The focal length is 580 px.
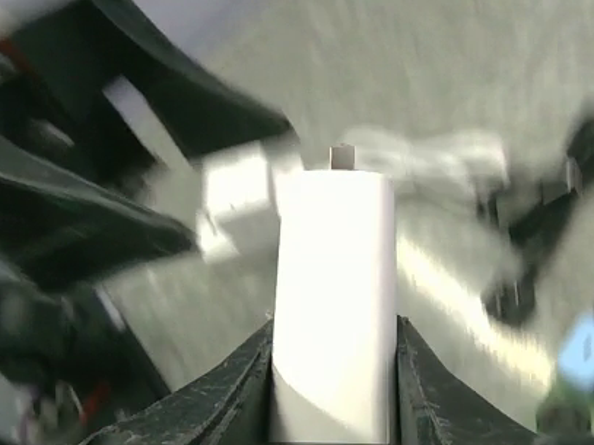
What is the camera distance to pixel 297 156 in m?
0.62

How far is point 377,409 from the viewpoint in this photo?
105 millimetres

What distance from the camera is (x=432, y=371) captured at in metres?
0.10

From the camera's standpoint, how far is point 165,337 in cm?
59.3

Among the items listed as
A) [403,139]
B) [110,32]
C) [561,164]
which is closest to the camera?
[110,32]

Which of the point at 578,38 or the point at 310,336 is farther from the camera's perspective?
the point at 578,38

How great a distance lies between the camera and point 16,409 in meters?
0.63

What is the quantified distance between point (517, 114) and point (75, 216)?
432 mm

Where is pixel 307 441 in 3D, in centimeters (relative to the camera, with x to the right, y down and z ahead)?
(0.2, 4.0, 10.3)

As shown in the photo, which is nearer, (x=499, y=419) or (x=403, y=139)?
(x=499, y=419)

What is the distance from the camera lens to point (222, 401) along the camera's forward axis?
90 millimetres

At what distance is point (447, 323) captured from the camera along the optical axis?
47.0cm

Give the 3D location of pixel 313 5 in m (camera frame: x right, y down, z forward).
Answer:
(0.021, -0.266, 0.722)

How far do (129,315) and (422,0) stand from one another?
47.3 cm

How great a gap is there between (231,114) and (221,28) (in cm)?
57.3

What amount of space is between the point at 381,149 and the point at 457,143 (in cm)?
7.7

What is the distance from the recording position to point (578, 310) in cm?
42.7

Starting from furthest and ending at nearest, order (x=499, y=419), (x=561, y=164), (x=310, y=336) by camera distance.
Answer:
1. (x=561, y=164)
2. (x=310, y=336)
3. (x=499, y=419)

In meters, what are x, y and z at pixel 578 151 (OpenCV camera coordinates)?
(0.235, -0.060, 0.462)

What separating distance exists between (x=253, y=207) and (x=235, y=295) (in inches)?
4.70

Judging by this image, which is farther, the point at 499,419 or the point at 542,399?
the point at 542,399

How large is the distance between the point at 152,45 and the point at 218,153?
58 mm

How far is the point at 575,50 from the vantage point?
0.53 meters
